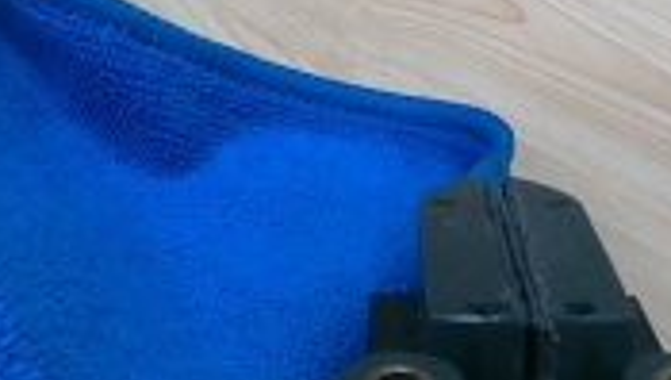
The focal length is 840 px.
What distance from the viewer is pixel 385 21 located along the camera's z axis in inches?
8.90

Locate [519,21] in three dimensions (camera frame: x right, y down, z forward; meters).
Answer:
(0.051, -0.046, 0.224)

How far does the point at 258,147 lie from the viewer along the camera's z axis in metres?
0.17

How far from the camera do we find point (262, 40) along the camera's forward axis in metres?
0.22

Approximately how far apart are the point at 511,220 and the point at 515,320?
21mm

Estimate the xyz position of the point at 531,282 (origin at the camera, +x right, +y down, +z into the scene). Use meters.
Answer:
(0.020, 0.010, 0.085)

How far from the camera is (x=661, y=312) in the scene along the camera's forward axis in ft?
0.56

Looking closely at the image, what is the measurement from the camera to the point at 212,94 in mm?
172

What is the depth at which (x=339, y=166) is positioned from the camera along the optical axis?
168 millimetres

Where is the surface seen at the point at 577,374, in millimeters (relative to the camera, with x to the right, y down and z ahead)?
(23, 17, 75)

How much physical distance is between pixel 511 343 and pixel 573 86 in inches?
5.71

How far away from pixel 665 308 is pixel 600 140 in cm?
4.7

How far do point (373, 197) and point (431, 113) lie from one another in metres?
0.03

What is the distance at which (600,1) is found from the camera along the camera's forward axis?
227mm

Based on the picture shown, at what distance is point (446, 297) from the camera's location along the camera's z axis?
0.08 meters

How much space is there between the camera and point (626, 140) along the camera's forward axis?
0.649 feet
